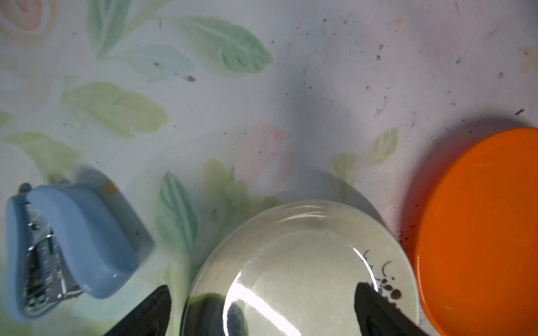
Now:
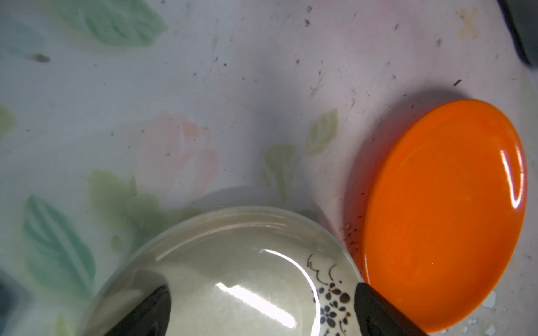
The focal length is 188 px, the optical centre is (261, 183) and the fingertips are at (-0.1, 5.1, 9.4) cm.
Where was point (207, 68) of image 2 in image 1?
[297, 89]
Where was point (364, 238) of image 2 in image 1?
[416, 246]
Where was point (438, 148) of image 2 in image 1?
[496, 171]
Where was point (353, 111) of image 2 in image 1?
[413, 131]
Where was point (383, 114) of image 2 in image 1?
[441, 136]
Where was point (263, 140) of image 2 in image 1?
[332, 148]
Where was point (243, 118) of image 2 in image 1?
[319, 129]
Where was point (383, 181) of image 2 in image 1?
[439, 195]
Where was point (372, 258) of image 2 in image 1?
[424, 266]
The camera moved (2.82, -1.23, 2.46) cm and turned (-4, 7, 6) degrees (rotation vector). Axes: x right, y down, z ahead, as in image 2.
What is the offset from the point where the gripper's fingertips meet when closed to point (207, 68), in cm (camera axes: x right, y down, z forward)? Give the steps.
In image 1: (297, 89)
Lens distortion: small
Without the rotation = (297, 89) rotated by (4, -7, -6) degrees = (264, 71)
Disparity in x = 264 − 207 = 57 px
Pixels from centre = 264 − 261 = 3 px
Depth = (focal length × move right − pixels from centre × move ahead) ÷ disparity = (188 × 2.82 − 3 × 2.46) ÷ 57 = (530.16 − 7.38) ÷ 57 = 522.78 ÷ 57 = 9.2 cm
Right of the camera ≈ -2.6 cm
Down from the camera ≈ -5.3 cm
From the fingertips = (right, down, depth) − fingertips = (-2.6, -5.3, 9.2) − (-0.1, 5.1, 9.4) = (-2.5, -10.4, -0.2) cm
Between the fingers? no
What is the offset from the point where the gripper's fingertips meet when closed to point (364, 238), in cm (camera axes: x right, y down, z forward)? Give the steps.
In image 1: (416, 246)
Lens distortion: small
Without the rotation = (416, 246) rotated by (4, -7, -6) degrees = (383, 213)
Disparity in y = 213 − 238 = -25 px
Pixels from centre = 213 − 183 = 30 px
Depth = (focal length × move down − pixels from centre × move ahead) ÷ disparity = (188 × (-1.23) − 30 × 2.46) ÷ (-25) = (-231.24 − 73.8) ÷ (-25) = -305.04 ÷ (-25) = 12.2 cm
Right of the camera ≈ 6.7 cm
Down from the camera ≈ 3.4 cm
From the fingertips = (right, down, depth) − fingertips = (6.7, 3.4, 12.2) − (-0.1, 5.1, 9.4) = (6.8, -1.7, 2.8) cm
Between the fingers? no
